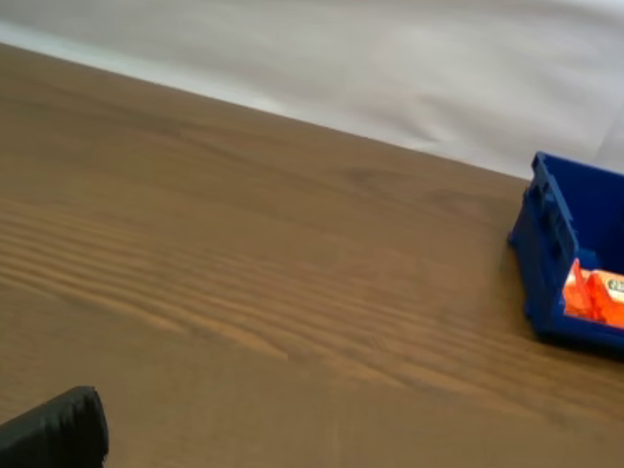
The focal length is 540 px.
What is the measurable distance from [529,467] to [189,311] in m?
0.217

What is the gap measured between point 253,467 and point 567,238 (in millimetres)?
241

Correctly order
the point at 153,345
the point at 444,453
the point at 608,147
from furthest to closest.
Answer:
the point at 608,147 → the point at 153,345 → the point at 444,453

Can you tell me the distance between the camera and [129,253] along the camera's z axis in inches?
14.91

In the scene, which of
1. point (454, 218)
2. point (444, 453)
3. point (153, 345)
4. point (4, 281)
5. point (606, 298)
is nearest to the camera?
point (444, 453)

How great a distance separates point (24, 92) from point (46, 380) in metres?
0.368

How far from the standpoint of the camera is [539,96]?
53.1 centimetres

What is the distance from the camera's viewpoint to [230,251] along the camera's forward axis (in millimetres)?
399

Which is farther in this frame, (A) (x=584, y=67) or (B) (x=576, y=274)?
(A) (x=584, y=67)

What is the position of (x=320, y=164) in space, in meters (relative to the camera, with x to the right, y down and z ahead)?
(0.009, -0.068, 0.534)

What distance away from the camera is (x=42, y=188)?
1.393 feet

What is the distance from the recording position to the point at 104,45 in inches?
23.97

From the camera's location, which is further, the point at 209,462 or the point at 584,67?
the point at 584,67

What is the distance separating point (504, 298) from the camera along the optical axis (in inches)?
16.06

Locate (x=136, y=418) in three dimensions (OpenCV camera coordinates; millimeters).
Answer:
(-86, 92, 277)

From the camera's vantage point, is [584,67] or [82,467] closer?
[82,467]

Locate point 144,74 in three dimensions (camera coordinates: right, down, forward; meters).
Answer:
(-0.184, -0.178, 0.616)

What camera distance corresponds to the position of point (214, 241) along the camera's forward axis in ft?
1.330

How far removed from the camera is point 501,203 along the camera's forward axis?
0.540 metres

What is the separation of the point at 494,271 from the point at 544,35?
242 millimetres

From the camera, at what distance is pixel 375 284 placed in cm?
39.5

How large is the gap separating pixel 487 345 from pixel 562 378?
0.052 metres

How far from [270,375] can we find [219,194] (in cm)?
19.2
